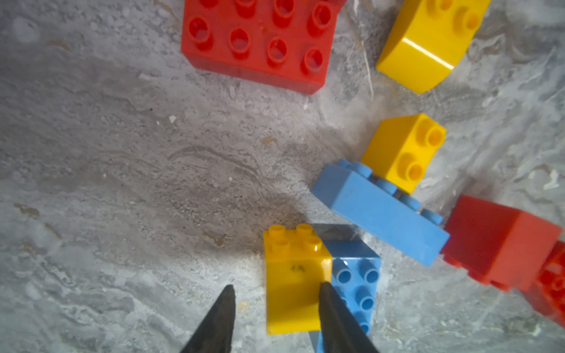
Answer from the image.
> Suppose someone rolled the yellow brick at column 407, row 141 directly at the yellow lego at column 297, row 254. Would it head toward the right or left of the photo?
left
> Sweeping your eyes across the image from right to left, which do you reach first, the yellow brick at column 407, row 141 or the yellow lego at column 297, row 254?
the yellow brick
